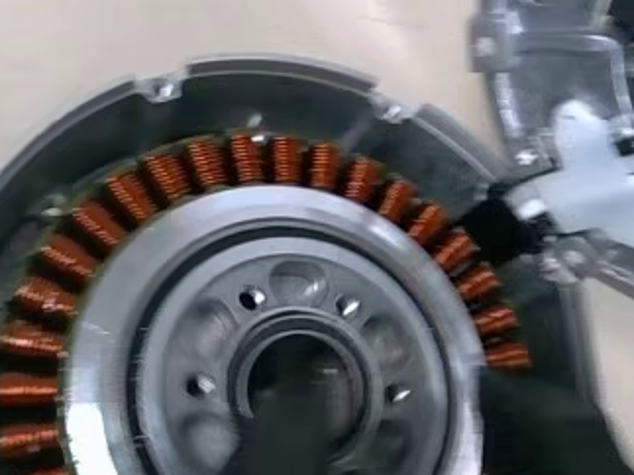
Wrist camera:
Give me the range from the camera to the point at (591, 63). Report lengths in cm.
Depth: 10.8 cm.
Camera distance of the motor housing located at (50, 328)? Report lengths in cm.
9.7 cm or so.
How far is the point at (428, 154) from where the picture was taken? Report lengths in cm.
Looks like 12.3 cm.
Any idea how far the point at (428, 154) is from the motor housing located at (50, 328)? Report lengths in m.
Somewhere around 0.062 m.
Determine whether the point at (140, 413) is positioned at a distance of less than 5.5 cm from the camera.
No
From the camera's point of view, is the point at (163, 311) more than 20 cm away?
No
